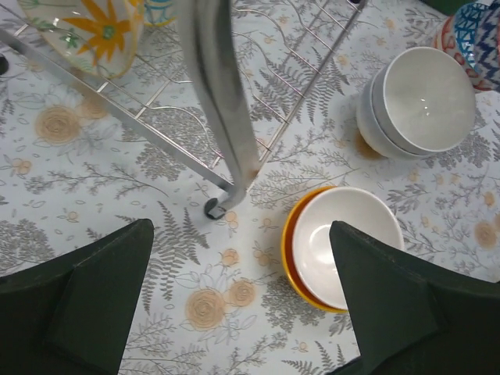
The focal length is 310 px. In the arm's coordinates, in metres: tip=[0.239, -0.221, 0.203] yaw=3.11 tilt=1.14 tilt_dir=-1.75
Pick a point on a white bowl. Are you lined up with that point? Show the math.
White bowl: pixel (424, 98)
Going straight down, the gripper lands at: (189, 247)
Offset right in the image ~ 0.264 m
Offset up in the image ~ 0.180 m
Image right, in the arm's axes = (cos(yaw), sin(yaw)) = (cos(3.11), sin(3.11)) = (-1.000, 0.032)
Image up, in the arm's axes = (-sin(yaw), cos(yaw)) = (-0.032, -1.000)
Move = offset right * image right + offset up * image up = 0.264 * (-1.000, 0.032) + 0.180 * (-0.032, -1.000) = (-0.270, -0.172) m
New position = tip + move = (0.239, -0.221) + (-0.270, -0.172) = (-0.031, -0.393) m
Distance to move = sqrt((-0.270)**2 + (-0.172)**2) = 0.320 m
Lined up (within 0.02 m)? 0.320 >= 0.02, so no
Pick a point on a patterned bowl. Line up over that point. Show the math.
Patterned bowl: pixel (94, 33)
Going straight down, the gripper lands at: (189, 247)
Offset right in the image ~ -0.107 m
Offset up in the image ~ 0.193 m
Image right, in the arm's axes = (cos(yaw), sin(yaw)) = (cos(3.11), sin(3.11)) = (-1.000, 0.032)
Image up, in the arm's axes = (-sin(yaw), cos(yaw)) = (-0.032, -1.000)
Move = offset right * image right + offset up * image up = -0.107 * (-1.000, 0.032) + 0.193 * (-0.032, -1.000) = (0.101, -0.196) m
New position = tip + move = (0.239, -0.221) + (0.101, -0.196) = (0.340, -0.417) m
Distance to move = sqrt(0.101**2 + (-0.196)**2) = 0.220 m
Lined up before moving (within 0.02 m)? 0.220 >= 0.02, so no
